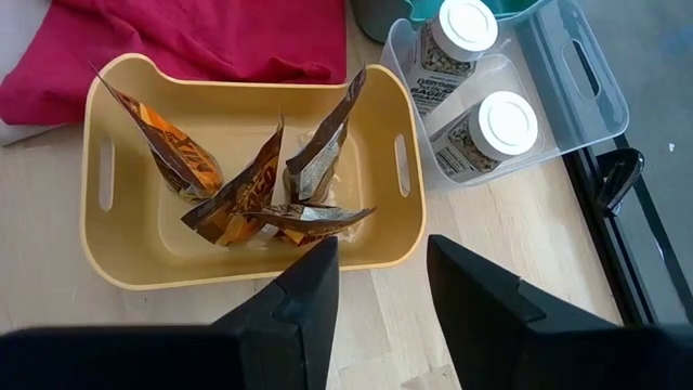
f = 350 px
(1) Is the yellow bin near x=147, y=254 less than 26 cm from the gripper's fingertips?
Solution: yes
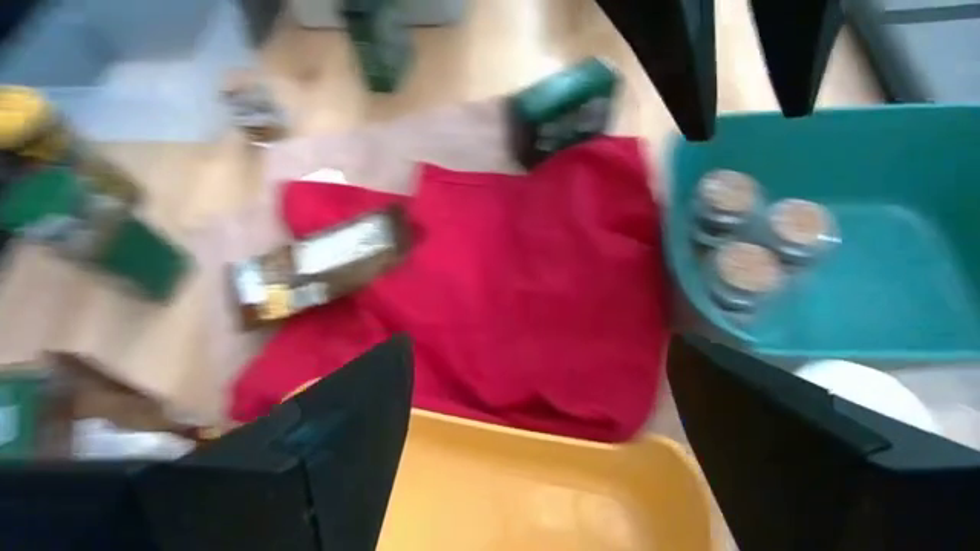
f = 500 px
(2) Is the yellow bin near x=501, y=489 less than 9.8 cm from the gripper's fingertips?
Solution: no
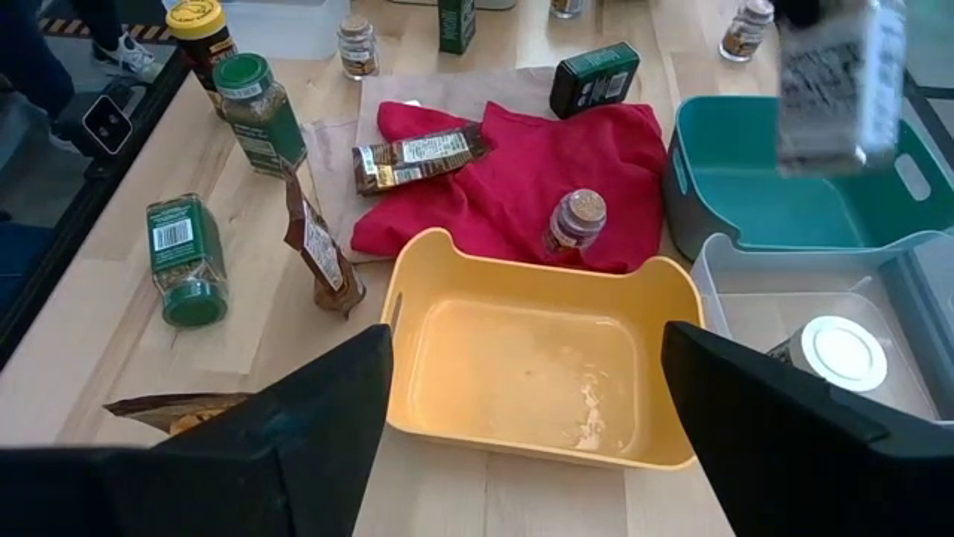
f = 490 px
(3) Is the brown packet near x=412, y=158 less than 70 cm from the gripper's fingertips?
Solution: yes
